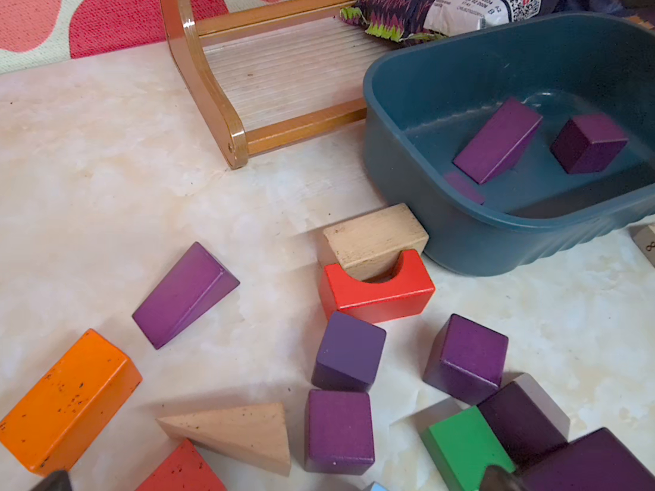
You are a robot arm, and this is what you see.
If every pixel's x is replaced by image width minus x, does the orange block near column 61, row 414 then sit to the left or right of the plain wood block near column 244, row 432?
Right

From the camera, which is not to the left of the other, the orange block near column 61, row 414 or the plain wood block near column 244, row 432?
The plain wood block

